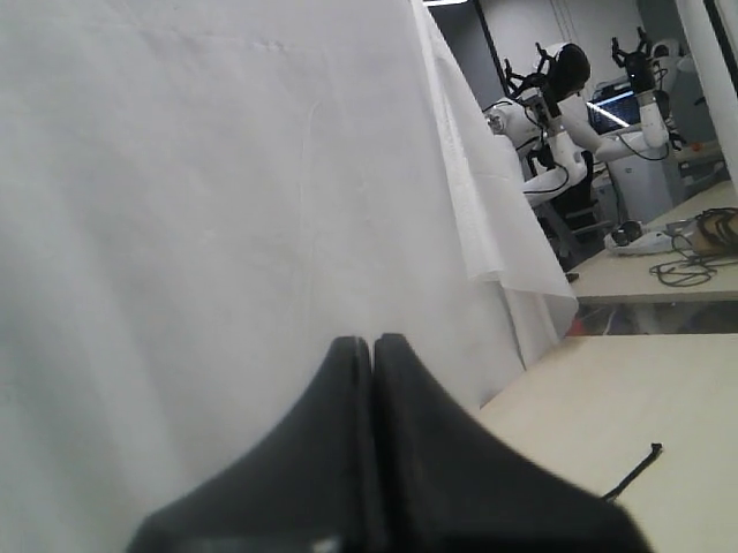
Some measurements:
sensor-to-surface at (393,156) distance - 1.152 m
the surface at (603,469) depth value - 0.818 m
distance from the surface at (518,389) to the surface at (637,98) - 1.752 m
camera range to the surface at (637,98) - 2.417 m
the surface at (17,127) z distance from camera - 0.734 m
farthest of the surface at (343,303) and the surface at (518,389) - The surface at (518,389)
